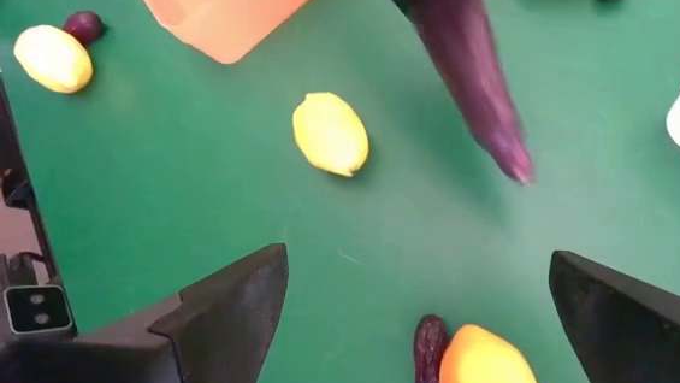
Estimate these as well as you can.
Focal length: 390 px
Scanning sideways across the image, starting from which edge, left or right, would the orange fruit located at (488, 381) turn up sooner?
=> right
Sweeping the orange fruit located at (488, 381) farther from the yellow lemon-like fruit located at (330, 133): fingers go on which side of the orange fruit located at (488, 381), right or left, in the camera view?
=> left
